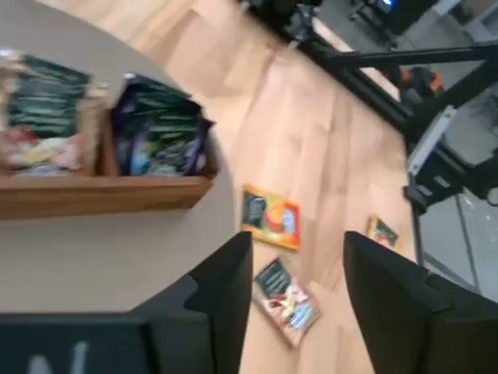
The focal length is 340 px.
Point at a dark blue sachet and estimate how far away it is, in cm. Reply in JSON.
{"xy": [159, 131], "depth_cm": 26.9}
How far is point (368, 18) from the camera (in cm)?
345.8
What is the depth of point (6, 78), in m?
0.216
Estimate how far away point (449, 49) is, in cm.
58.1
